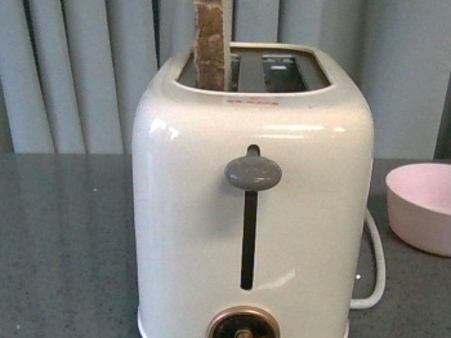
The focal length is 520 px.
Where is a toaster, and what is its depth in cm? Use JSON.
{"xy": [251, 173], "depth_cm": 21.2}
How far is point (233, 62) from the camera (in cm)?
38.0
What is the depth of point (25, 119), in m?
0.64
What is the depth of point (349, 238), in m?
0.27
